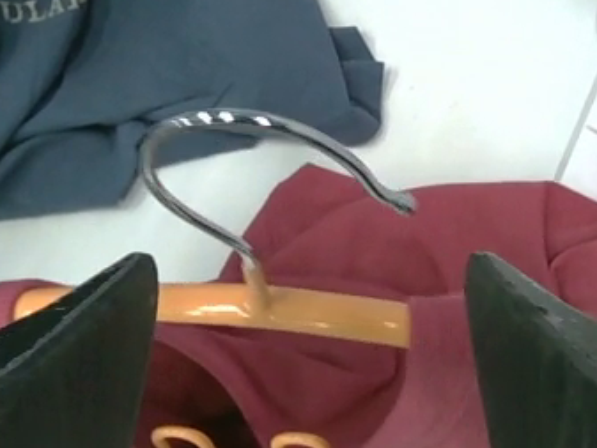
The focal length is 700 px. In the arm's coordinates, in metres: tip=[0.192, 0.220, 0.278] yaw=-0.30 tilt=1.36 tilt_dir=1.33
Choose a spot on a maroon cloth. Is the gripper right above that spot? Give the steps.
Maroon cloth: pixel (395, 411)
Going straight down, the gripper lands at: (349, 313)
Gap right in the picture ≈ 0.006 m
Gap up in the picture ≈ -0.021 m
Picture right, in the arm's axes = (cos(yaw), sin(yaw)) = (cos(-0.30), sin(-0.30)) = (0.955, -0.296)
Picture up, in the arm's axes = (-sin(yaw), cos(yaw)) = (0.296, 0.955)
Move = gap right * picture right + gap up * picture up = 0.006 * (0.955, -0.296) + (-0.021) * (0.296, 0.955) = (0.000, -0.022) m
Goal = tip + move = (0.192, 0.220) + (0.000, -0.022) = (0.192, 0.198) m
Length of the move = sqrt(0.000^2 + (-0.022)^2) = 0.022 m
Lined up (within 0.02 m)? 0.022 >= 0.02, so no
